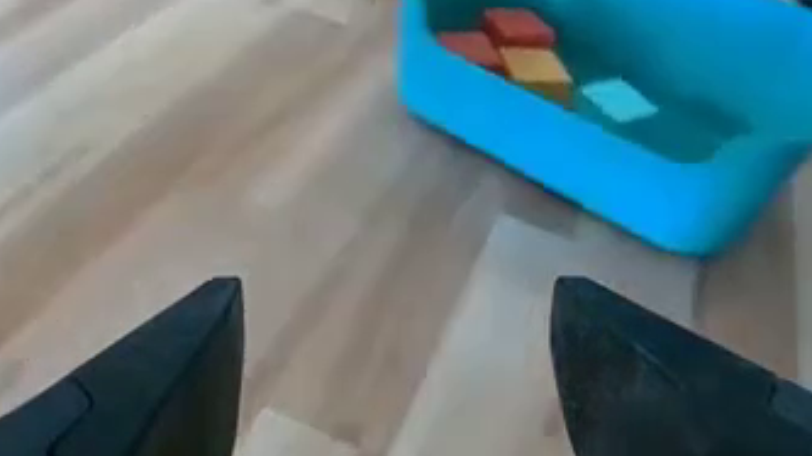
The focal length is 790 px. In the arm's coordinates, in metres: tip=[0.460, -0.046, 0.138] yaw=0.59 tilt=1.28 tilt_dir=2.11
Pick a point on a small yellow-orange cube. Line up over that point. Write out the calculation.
Small yellow-orange cube: at (532, 64)
Going straight down, the gripper lands: below the image
Error right in the image ≈ 0.108 m
Error up in the image ≈ 0.286 m
Image right, in the arm's axes = (cos(yaw), sin(yaw)) = (cos(0.59), sin(0.59)) = (0.831, 0.556)
Image up, in the arm's axes = (-sin(yaw), cos(yaw)) = (-0.556, 0.831)
Move = error right × image right + error up × image up = 0.108 × (0.831, 0.556) + 0.286 × (-0.556, 0.831) = (-0.069, 0.298) m
Target = tip + move = (0.460, -0.046) + (-0.069, 0.298) = (0.391, 0.252) m
Length of the move = √((-0.069)² + 0.298²) = 0.306 m
Lined up before the move (within 0.02 m)? 0.306 ≥ 0.02, so no
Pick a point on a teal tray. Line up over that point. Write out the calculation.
Teal tray: at (749, 71)
Going straight down, the gripper lands: below the image
Error right in the image ≈ 0.225 m
Error up in the image ≈ 0.289 m
Image right, in the arm's axes = (cos(yaw), sin(yaw)) = (cos(0.59), sin(0.59)) = (0.831, 0.556)
Image up, in the arm's axes = (-sin(yaw), cos(yaw)) = (-0.556, 0.831)
Move = error right × image right + error up × image up = 0.225 × (0.831, 0.556) + 0.289 × (-0.556, 0.831) = (0.026, 0.365) m
Target = tip + move = (0.460, -0.046) + (0.026, 0.365) = (0.486, 0.319) m
Length of the move = √(0.026² + 0.365²) = 0.366 m
Lined up before the move (within 0.02 m)? 0.366 ≥ 0.02, so no
